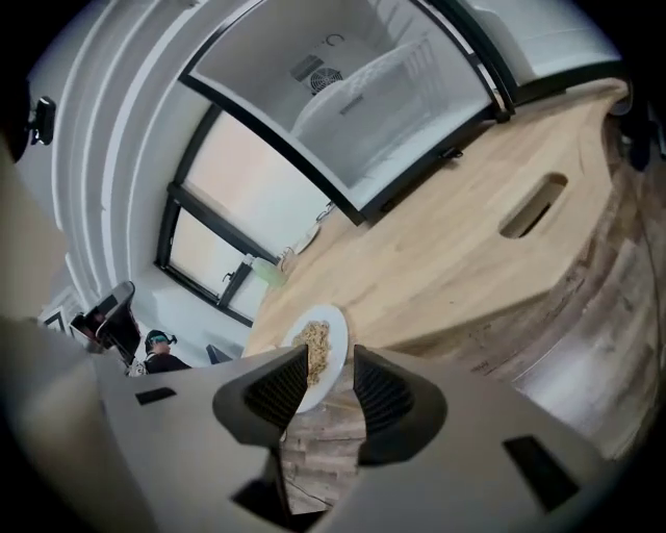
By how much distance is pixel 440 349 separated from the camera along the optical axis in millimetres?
104

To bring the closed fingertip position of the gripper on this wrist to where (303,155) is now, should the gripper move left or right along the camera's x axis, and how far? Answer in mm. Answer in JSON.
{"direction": "left", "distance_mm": 39}

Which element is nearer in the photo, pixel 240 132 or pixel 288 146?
pixel 288 146

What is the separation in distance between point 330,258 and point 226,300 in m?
1.57

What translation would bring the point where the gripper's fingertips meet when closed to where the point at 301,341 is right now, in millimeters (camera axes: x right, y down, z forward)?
(-42, 61, 124)

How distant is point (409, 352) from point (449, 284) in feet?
0.23

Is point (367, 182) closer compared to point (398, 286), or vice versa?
point (398, 286)

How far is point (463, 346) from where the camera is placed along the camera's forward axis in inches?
3.61

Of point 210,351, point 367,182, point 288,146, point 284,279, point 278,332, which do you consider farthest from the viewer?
point 210,351

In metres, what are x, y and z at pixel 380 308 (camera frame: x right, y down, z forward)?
(0.053, 0.045, 0.169)

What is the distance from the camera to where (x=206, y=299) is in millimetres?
1389

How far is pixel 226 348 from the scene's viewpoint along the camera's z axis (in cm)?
145.2

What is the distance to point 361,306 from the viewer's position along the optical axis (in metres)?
0.19

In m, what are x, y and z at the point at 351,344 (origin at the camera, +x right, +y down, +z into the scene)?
(0.021, 0.086, 0.168)

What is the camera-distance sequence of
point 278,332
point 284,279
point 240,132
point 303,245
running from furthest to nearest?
1. point 240,132
2. point 303,245
3. point 284,279
4. point 278,332

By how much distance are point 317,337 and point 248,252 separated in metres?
1.14

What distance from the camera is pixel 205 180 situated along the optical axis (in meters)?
0.87

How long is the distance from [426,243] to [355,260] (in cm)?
12.4

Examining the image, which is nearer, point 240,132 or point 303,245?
point 303,245

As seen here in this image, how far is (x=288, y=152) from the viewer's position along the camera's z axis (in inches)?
8.15

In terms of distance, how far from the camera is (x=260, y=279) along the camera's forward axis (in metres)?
1.32

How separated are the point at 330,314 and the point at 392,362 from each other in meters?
0.14

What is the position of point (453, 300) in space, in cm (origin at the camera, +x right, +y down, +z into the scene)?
(10.1, 2.7, 11.2)

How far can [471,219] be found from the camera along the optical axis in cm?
13.5

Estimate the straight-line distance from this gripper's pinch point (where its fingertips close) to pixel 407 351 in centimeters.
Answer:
7.6

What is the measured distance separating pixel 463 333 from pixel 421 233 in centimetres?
13.3

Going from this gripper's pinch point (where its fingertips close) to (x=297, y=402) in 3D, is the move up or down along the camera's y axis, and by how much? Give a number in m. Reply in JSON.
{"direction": "down", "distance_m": 0.042}
